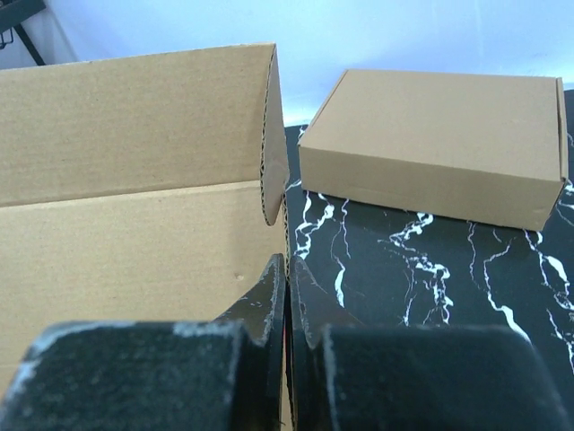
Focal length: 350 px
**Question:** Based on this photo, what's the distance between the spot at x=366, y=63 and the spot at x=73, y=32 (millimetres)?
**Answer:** 404

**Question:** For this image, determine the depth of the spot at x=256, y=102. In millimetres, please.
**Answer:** 152

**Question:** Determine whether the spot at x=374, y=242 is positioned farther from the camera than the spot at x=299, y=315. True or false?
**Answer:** true

